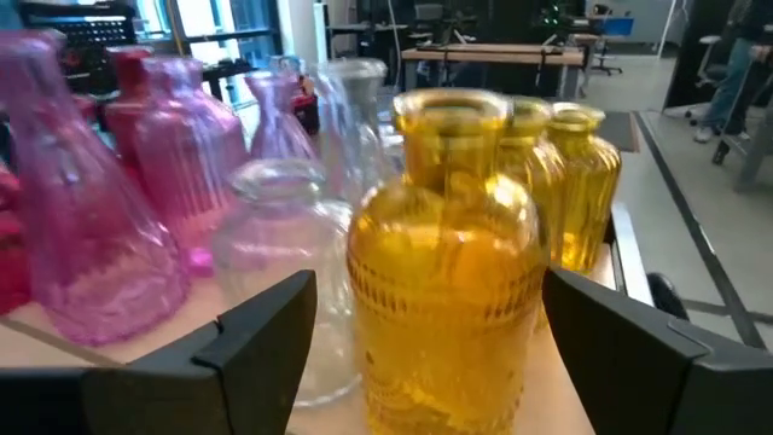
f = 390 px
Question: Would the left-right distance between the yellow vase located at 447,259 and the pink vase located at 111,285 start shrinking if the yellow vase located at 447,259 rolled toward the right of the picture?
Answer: no

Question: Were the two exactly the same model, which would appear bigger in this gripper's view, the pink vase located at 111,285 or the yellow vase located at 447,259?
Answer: the yellow vase

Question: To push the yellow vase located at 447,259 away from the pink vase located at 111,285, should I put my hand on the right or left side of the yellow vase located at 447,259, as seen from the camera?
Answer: left

